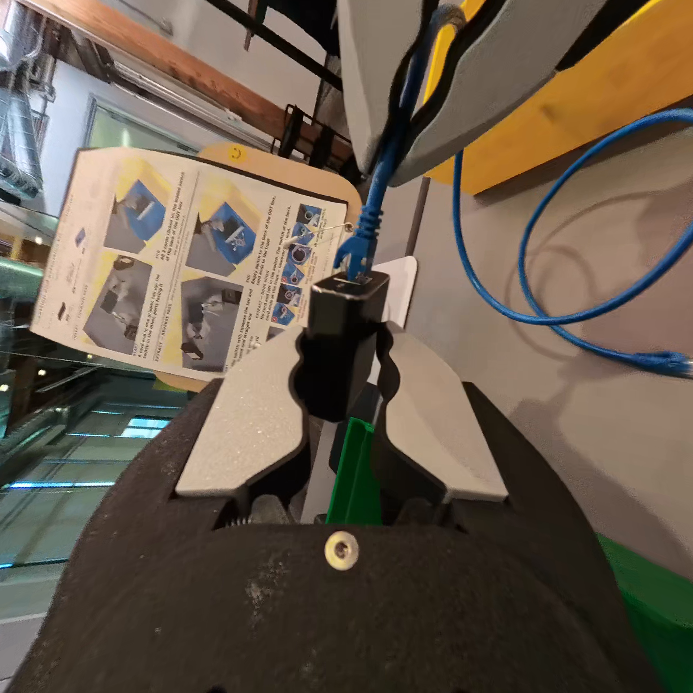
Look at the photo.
Query: Pixel (29, 194) closer than pixel (544, 252)? Answer yes or no.
Result: no
Query: Pixel (280, 232) closer than 16 centimeters to the lens? Answer yes or no.
Result: no
Query: Which one is more in the foreground, pixel (350, 457) or pixel (145, 117)? Answer in a sentence.
Result: Pixel (350, 457) is the nearer one.
